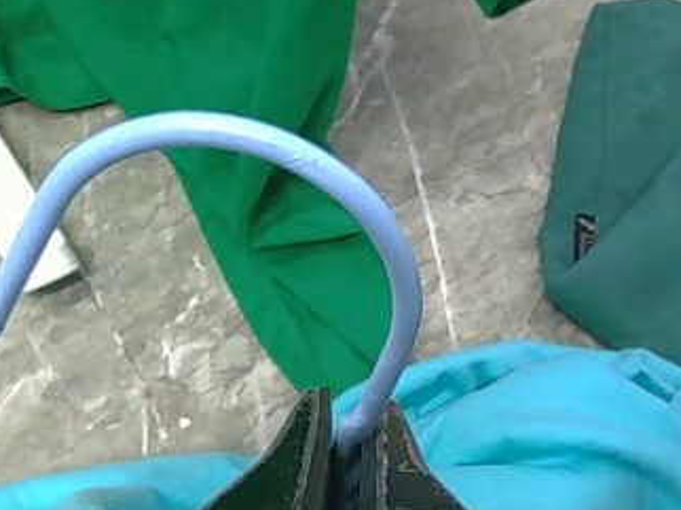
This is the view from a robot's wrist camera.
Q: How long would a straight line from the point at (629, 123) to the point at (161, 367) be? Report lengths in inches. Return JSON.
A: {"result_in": 12.1}
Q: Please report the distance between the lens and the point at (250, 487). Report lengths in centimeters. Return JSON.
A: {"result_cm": 9.8}
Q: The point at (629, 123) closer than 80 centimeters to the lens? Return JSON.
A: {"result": true}
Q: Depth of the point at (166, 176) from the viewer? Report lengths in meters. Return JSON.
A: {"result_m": 0.470}
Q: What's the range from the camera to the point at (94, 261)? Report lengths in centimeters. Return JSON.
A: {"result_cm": 43.7}
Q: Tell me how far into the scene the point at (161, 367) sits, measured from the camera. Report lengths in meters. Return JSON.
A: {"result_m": 0.407}
